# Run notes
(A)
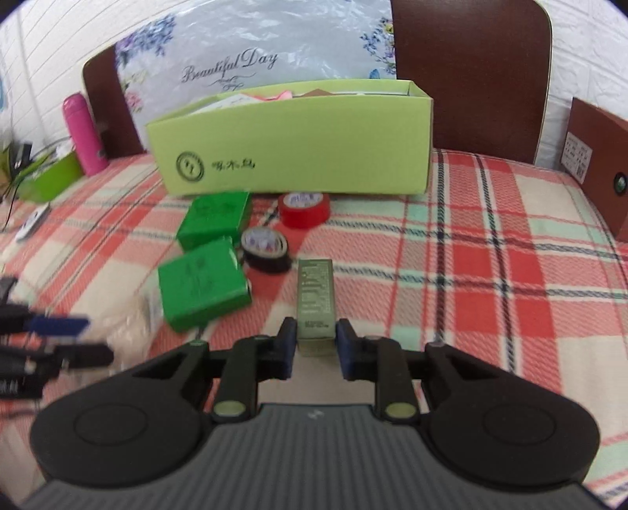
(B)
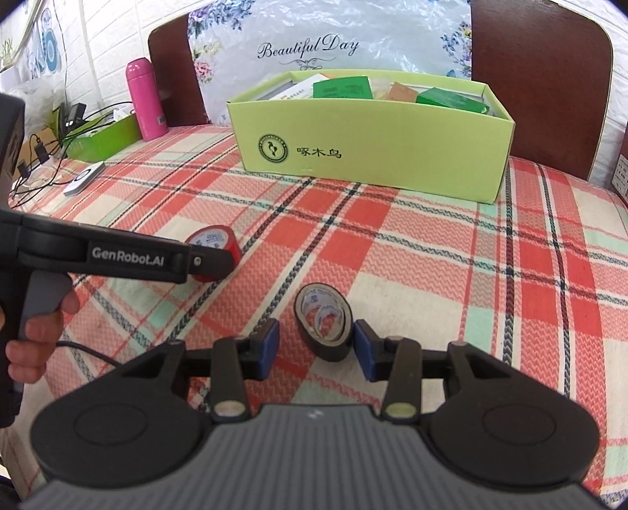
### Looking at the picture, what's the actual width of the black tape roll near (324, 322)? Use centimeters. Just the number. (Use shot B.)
2.4

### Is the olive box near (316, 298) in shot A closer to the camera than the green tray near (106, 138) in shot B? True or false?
true

